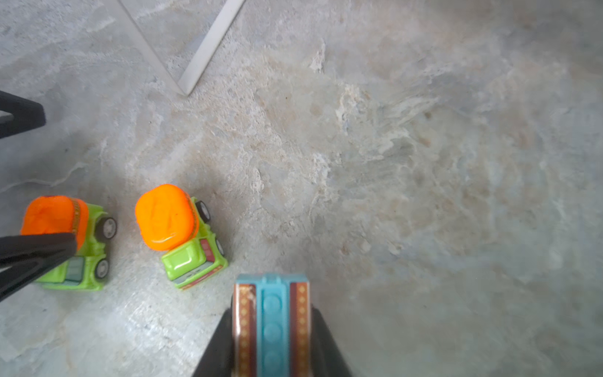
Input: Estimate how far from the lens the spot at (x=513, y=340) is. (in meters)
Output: 0.15 meters.
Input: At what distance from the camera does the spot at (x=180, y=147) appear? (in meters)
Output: 0.16 meters.
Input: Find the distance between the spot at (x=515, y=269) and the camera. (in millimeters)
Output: 154 millimeters.
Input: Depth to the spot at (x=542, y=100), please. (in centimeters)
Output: 18 centimeters.
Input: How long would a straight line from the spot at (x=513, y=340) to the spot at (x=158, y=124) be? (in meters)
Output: 0.24 meters.
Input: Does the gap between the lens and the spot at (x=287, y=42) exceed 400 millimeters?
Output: No.
